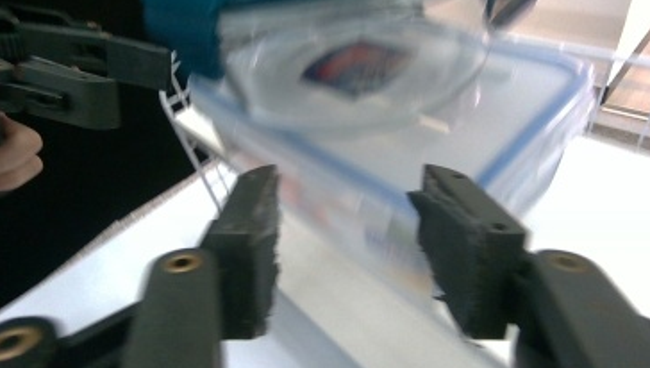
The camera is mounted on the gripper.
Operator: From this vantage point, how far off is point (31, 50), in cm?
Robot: 21.3 centimeters
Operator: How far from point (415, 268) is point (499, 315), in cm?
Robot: 9.0 centimeters
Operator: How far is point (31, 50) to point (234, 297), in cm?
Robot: 22.5 centimeters
